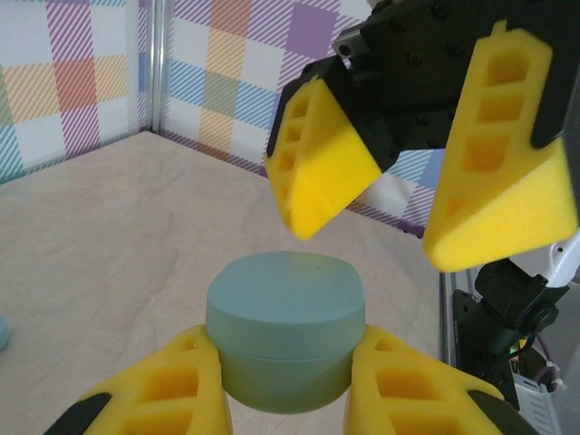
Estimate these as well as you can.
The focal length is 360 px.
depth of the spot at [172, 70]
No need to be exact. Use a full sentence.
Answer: The depth of the spot at [172, 70] is 836mm.
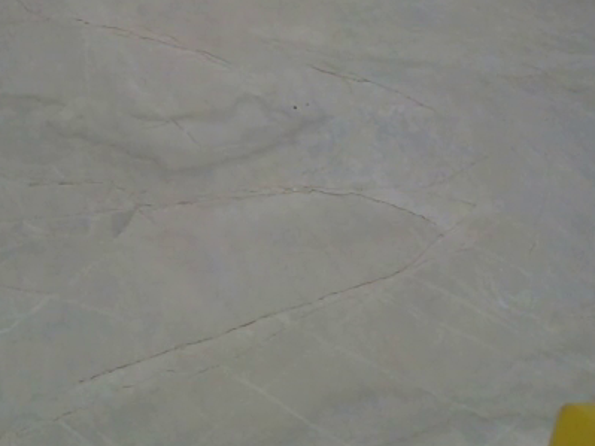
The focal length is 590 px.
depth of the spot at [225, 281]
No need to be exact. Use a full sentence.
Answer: The depth of the spot at [225, 281] is 173mm.
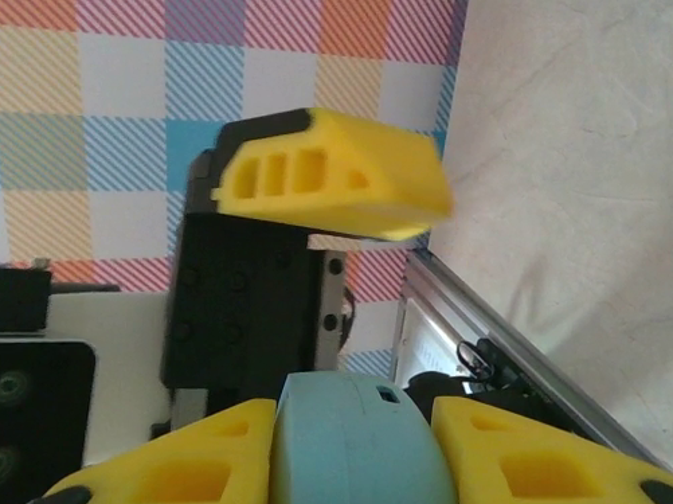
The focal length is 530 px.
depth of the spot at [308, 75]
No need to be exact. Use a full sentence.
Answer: The depth of the spot at [308, 75] is 636mm.
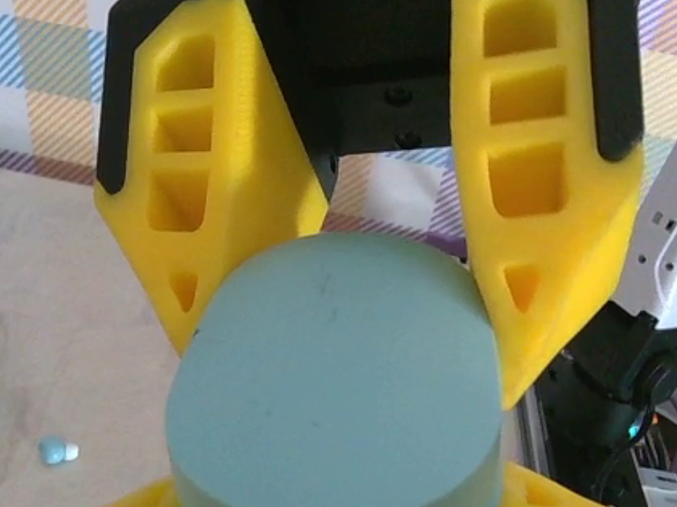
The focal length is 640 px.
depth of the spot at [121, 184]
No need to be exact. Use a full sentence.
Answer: The depth of the spot at [121, 184] is 103mm.
